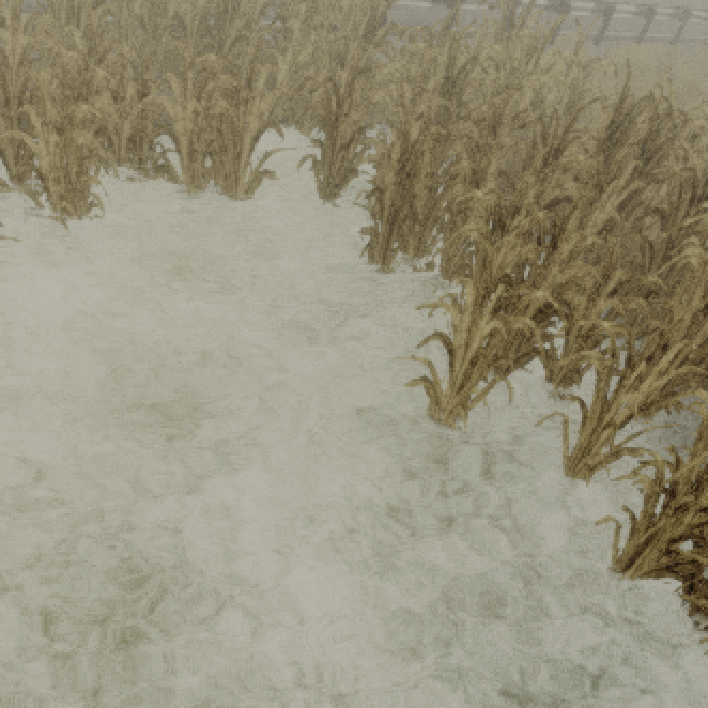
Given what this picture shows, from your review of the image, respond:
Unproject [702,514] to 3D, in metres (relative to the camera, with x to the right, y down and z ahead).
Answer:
(2.06, 1.02, 4.50)

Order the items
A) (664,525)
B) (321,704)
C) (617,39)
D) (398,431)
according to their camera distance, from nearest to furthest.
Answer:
(321,704)
(664,525)
(398,431)
(617,39)

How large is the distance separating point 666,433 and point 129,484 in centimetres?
468

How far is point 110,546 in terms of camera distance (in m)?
4.33

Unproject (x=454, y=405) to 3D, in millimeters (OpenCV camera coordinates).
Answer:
(745, 453, 5607)

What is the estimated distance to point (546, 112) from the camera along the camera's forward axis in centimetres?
1014

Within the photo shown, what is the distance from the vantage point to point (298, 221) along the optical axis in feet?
29.4

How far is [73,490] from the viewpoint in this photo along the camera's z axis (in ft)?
15.3

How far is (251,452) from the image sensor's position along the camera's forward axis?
538cm

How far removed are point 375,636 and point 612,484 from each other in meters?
2.62

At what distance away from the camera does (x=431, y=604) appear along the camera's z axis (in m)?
4.51

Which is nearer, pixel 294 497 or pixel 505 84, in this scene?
pixel 294 497

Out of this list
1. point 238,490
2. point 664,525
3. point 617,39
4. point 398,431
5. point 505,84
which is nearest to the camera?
point 664,525

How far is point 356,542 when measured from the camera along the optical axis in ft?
15.8

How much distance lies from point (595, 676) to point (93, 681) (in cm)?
308

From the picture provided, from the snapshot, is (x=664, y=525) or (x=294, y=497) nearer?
(x=664, y=525)

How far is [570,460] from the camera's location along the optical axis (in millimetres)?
5485

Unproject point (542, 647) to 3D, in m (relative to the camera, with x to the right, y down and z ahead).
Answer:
(1.19, 1.90, 4.41)

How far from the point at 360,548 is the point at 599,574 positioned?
1.69 m

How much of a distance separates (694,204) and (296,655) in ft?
18.2

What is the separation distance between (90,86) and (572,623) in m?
6.73

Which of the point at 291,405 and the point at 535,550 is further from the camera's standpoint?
the point at 291,405

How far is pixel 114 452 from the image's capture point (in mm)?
5082
